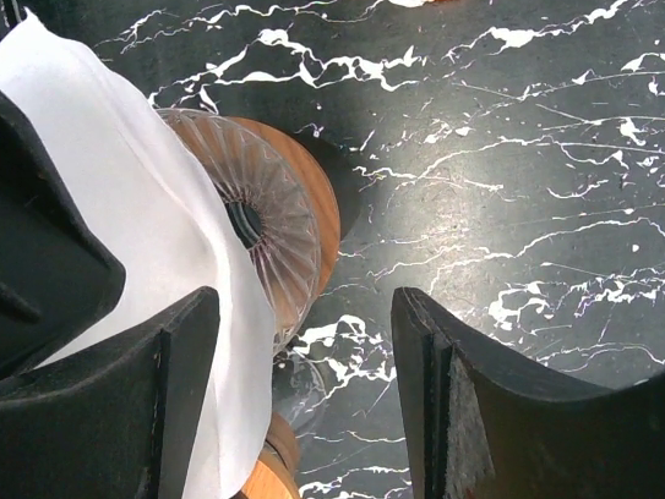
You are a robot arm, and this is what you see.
Find the distance between point (551, 323) and the camera. Use cm. Leave out the unit.
35.4
Find the distance between point (579, 471) and the camera. Use cm. Leave out the unit.
5.1
Find the distance between point (165, 458) and the camera. Use cm. Leave out the unit.
9.8
Find the distance between point (121, 438) and the camera. Use cm. Leave out the unit.
7.5
Find the distance between point (161, 107) and the camera. Use cm. Leave out the unit.
35.0
Find the distance between point (364, 431) and the camera. Use cm. Leave out the unit.
38.6
